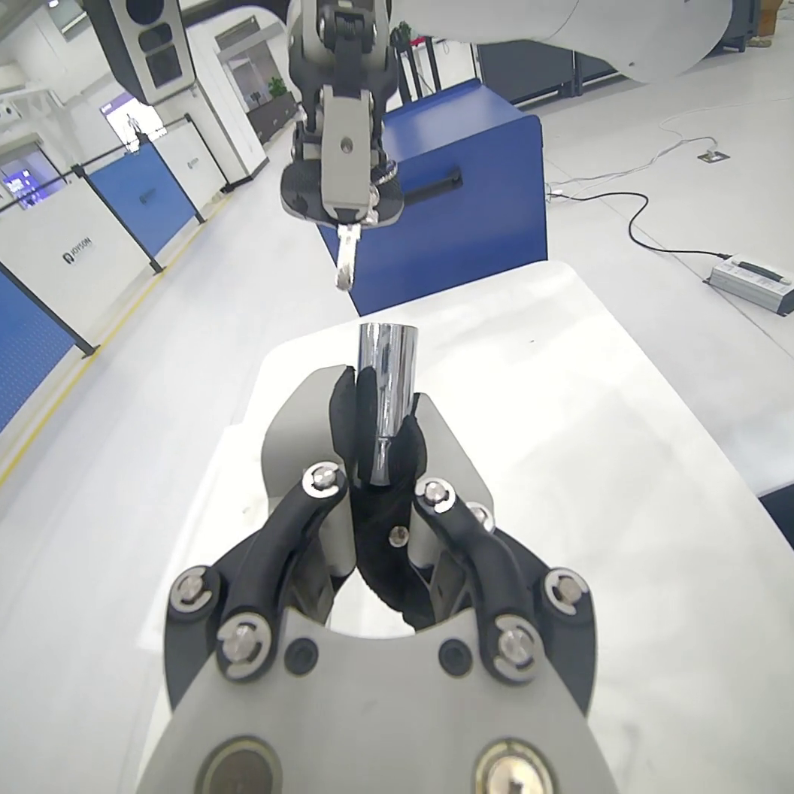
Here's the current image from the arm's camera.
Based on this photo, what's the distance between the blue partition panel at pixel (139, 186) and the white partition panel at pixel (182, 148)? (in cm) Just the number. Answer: 124.5
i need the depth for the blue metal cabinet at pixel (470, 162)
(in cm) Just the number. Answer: 58.2
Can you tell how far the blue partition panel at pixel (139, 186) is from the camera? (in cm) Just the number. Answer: 388.0
